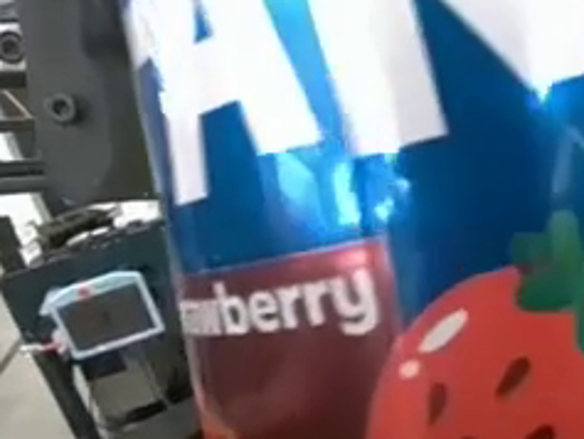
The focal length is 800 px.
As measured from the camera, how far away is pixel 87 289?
2606 mm

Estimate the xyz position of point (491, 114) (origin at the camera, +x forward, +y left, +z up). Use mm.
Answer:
(67, -17, 9)

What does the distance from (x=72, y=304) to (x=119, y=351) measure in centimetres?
27.5

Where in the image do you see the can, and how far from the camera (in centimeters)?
[474, 331], 6.8 centimeters

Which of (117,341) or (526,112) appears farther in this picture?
(117,341)

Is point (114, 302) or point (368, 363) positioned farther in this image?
point (114, 302)

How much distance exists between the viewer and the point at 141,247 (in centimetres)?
265.3

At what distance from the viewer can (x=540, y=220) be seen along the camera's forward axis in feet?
0.220

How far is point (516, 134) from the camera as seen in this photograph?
0.067 m

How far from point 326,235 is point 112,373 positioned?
2865 mm

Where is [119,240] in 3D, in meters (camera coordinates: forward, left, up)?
(2.633, 0.526, -0.071)

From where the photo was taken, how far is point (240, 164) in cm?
7.6

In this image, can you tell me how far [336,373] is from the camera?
71 millimetres

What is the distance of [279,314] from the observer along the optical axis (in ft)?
0.244

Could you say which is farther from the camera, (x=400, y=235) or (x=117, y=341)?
(x=117, y=341)

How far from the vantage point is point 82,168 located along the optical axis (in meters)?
0.166
